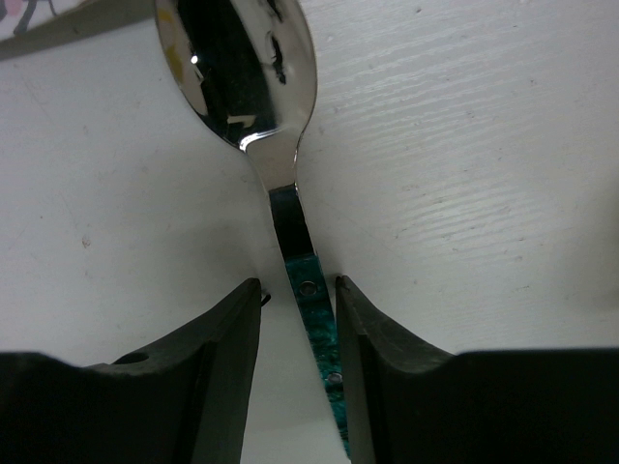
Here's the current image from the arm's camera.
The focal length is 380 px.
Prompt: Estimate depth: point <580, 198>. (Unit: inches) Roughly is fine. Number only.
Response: 6

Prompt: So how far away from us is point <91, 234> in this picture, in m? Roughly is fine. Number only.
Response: 0.14

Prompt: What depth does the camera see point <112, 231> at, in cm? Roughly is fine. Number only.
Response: 14

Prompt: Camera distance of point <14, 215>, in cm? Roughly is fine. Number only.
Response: 14

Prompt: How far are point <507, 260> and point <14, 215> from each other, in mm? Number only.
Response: 187

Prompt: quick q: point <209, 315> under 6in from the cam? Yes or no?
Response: Yes

